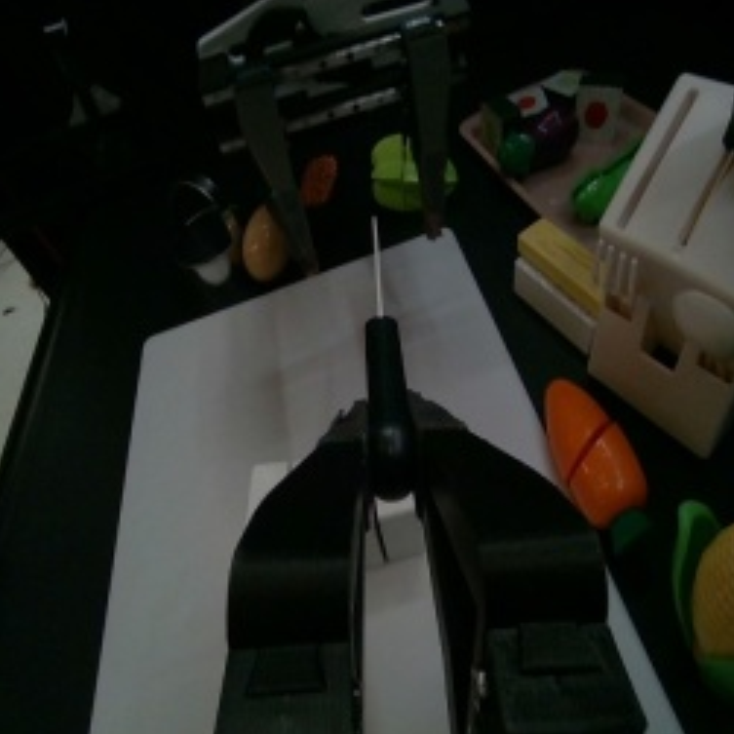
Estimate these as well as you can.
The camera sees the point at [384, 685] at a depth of 0.22 m.
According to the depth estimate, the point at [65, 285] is 0.46 m from the camera.
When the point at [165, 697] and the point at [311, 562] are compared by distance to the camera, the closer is the point at [311, 562].
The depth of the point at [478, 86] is 0.50 m.
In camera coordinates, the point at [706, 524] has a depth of 0.19 m.
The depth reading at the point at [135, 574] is 0.28 m.
